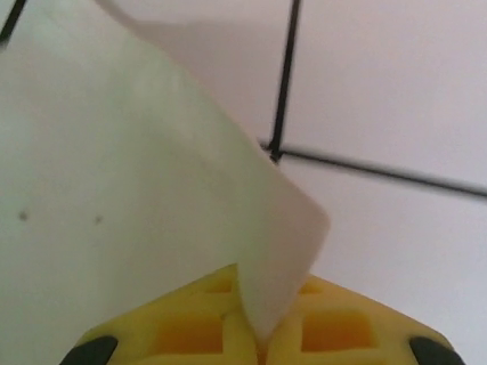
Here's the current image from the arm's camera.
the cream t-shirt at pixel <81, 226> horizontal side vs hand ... left
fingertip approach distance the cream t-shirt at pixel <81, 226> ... 1.6in
